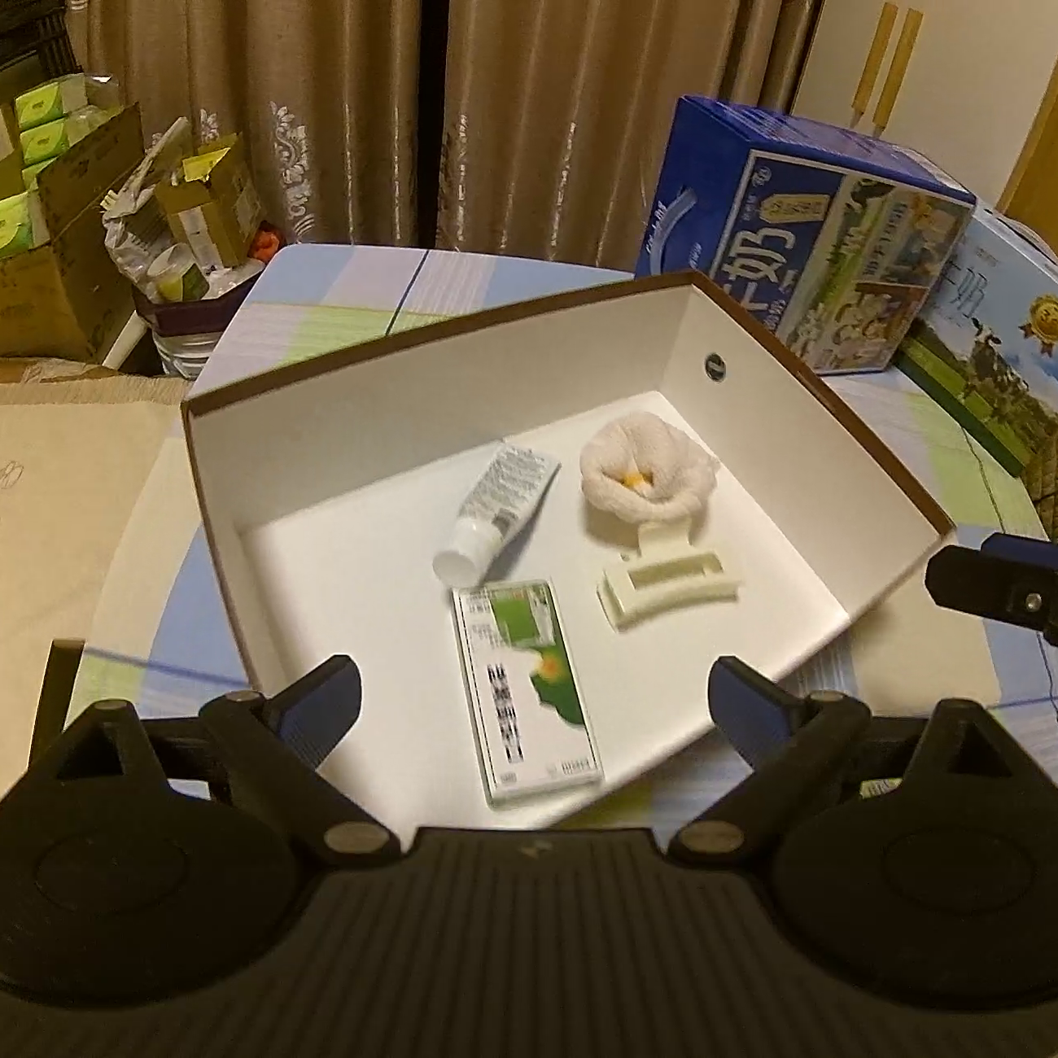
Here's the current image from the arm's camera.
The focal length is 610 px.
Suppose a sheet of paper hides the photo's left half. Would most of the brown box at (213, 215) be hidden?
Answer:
Yes.
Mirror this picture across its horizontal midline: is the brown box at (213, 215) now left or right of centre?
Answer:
Left.
